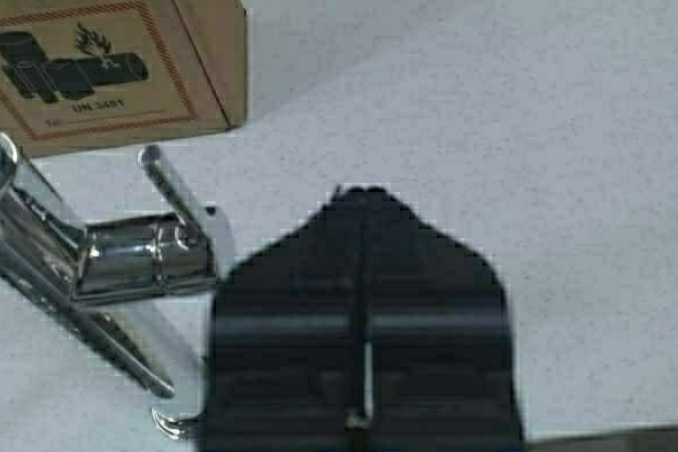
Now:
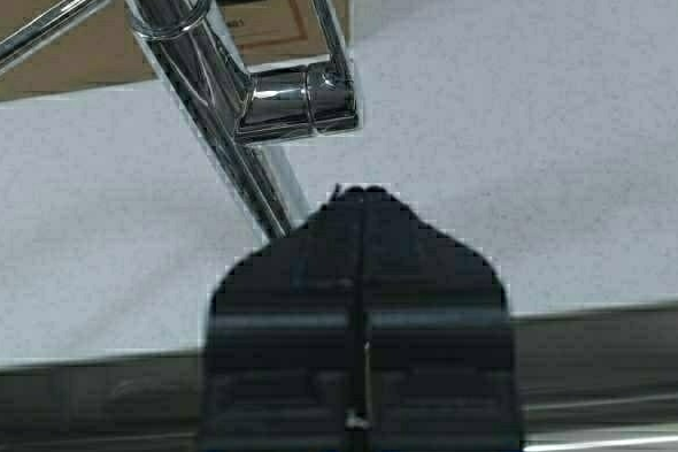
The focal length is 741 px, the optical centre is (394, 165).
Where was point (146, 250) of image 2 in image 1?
[3, 373]
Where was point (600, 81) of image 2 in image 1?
[519, 170]
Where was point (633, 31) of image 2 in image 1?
[555, 113]
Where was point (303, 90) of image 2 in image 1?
[153, 248]
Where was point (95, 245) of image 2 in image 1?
out of view
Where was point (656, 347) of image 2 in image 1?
out of view
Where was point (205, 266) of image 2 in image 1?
[71, 393]
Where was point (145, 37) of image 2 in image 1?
out of view
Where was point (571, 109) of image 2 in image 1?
[487, 204]
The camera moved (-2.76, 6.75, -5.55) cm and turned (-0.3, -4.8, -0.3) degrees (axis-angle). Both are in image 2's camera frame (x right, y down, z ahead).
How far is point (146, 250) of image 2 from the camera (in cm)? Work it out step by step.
Same point in image 1: (3, 373)
Lens distortion: small
Without the rotation = (3, 373) rotated by (0.3, 4.8, 0.3) degrees = (79, 359)
Disparity in y = 359 - 250 = 109 px
Pixels from centre = 359 - 165 = 194 px
Depth = (focal length × move down - pixels from centre × move ahead) / disparity = (741 × 6.75 - 194 × (-5.55)) / 109 = (5001.75 - (-1076.7)) / 109 = 6078.45 / 109 = 55.8 cm
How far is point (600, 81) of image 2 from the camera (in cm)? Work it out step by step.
Same point in image 1: (519, 170)
Lens distortion: small
Without the rotation = (519, 170) rotated by (0.3, 4.8, 0.3) degrees = (584, 167)
Disparity in y = 167 - 81 = 86 px
Pixels from centre = 167 - 165 = 2 px
Depth = (focal length × move down - pixels from centre × move ahead) / disparity = (741 × 6.75 - 2 × (-5.55)) / 86 = (5001.75 - (-11.1)) / 86 = 5012.85 / 86 = 58.3 cm
